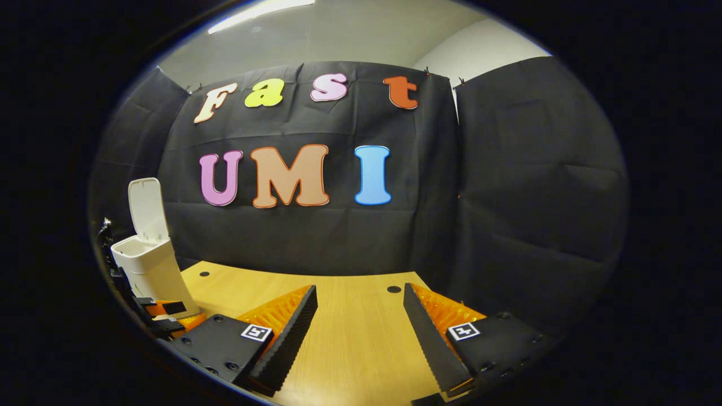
i need the depth for the point at (x=349, y=225)
Give it in cm. Roughly is fine.
Answer:
80 cm
I want to know how far the point at (x=241, y=142) is from the camera. Give it in cm. Roughly is fine.
Answer:
72 cm
Say whether the point at (x=228, y=209) is located less than 100 cm from the camera that shot this. (Y/N)
Answer:
Y
camera to the point at (x=240, y=307) distance pls
Give it in cm. Roughly is fine.
Answer:
45 cm
Distance of the point at (x=389, y=165) from the lens in cm? Roughly is fine.
Answer:
79 cm
Along the viewing direction, how far away is the point at (x=484, y=294) in cm? Roughly is fine.
Answer:
64 cm
What's the spatial distance between the point at (x=389, y=165) and the point at (x=241, y=142) in cm? Roughly is fine.
Answer:
74 cm
